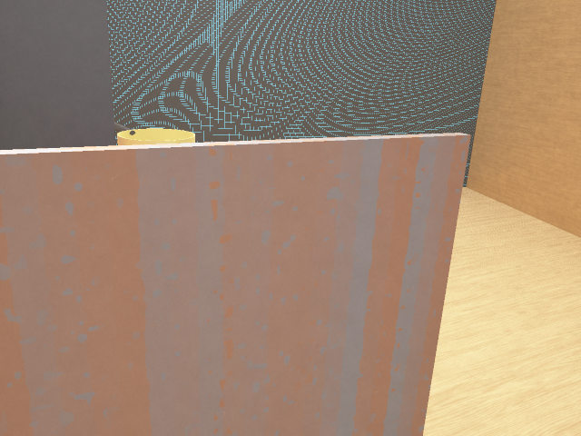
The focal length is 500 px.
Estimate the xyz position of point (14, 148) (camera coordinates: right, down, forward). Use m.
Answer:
(-0.587, -0.148, 1.057)

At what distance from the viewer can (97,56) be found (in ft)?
3.389

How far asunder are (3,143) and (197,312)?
2.461ft

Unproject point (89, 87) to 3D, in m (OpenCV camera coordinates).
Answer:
(-0.425, -0.275, 1.048)

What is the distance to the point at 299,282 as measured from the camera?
61.2cm

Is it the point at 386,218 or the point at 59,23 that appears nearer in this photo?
the point at 386,218

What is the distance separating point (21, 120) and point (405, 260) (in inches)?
33.42

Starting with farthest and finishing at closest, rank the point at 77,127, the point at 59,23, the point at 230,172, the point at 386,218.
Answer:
the point at 77,127 → the point at 59,23 → the point at 386,218 → the point at 230,172

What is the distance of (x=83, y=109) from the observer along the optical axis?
105.9 cm

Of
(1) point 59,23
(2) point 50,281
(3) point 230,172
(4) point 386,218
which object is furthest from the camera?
(1) point 59,23

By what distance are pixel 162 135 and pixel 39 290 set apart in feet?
3.262

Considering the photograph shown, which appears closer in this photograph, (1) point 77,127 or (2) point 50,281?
(2) point 50,281

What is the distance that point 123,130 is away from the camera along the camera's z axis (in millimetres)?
1367

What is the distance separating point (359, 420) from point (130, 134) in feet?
3.211

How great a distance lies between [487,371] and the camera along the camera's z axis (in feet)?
6.705

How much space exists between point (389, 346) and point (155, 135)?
3.153ft

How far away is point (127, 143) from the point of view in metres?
1.236

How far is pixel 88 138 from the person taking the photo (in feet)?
3.544

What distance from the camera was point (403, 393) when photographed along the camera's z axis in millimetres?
770

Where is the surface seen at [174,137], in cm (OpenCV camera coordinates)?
(-32.9, -22.8, 141.0)

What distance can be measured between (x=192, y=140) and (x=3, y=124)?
435 millimetres

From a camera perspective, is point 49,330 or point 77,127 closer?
point 49,330

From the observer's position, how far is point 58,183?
45.2 cm
